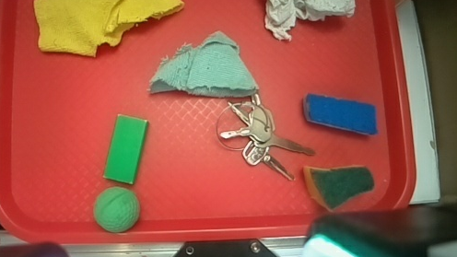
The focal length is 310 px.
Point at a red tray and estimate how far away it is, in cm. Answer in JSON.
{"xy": [8, 112], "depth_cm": 29.3}
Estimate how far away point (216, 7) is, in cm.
30.7
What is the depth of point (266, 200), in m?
0.29
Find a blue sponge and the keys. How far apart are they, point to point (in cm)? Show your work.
Blue sponge: at (340, 113), depth ≈ 27.9 cm
Keys: at (259, 135), depth ≈ 29.3 cm
Offset across the image ≈ 7.6 cm
Depth offset = 29.3 − 27.9 = 1.4 cm
Straight-line distance = √(offset across the image² + depth offset²) = √(7.6² + 1.4²) = 7.7 cm
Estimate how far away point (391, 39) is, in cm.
29.0
